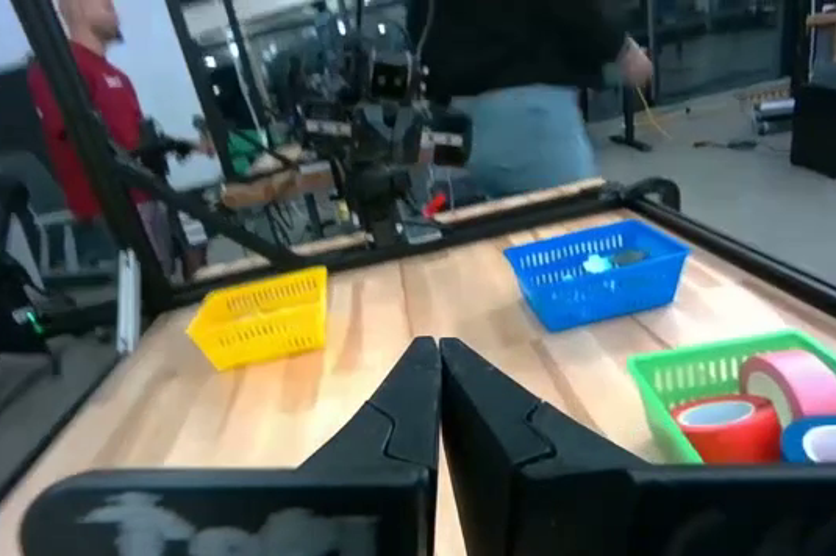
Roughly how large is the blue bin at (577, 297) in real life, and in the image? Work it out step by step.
True size ≈ 15.3 cm
Edge pixels: (522, 292), (688, 252)
Apparent size = √((688 - 522)² + (292 - 252)²) = 171 px
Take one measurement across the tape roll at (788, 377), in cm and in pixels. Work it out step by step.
True size ≈ 3.8 cm
Edge pixels: (786, 352), (799, 417)
Apparent size = √((799 - 786)² + (417 - 352)²) = 66 px
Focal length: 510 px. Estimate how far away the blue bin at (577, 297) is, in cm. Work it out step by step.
Depth = focal length × true size / apparent size = 510 × 15.3 / 171 = 45.6 cm
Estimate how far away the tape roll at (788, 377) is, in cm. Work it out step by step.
Depth = focal length × true size / apparent size = 510 × 3.8 / 66 = 29.4 cm
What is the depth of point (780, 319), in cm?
43.7
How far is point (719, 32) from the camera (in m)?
4.532
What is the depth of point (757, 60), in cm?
459.1
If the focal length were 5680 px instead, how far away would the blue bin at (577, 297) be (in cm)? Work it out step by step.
Depth = focal length × true size / apparent size = 5680 × 15.3 / 171 = 508.2 cm
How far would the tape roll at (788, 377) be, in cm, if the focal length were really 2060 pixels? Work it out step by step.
Depth = focal length × true size / apparent size = 2060 × 3.8 / 66 = 118.6 cm
